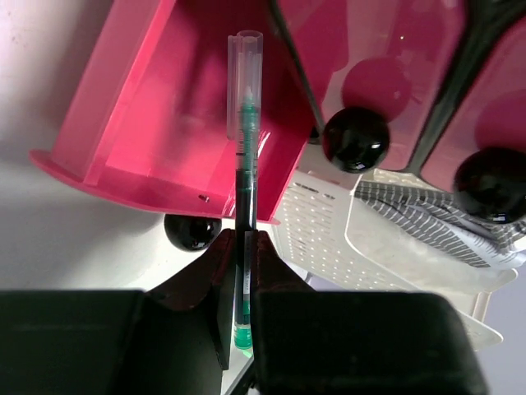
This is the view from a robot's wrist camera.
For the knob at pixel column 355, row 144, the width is 2.9 cm.
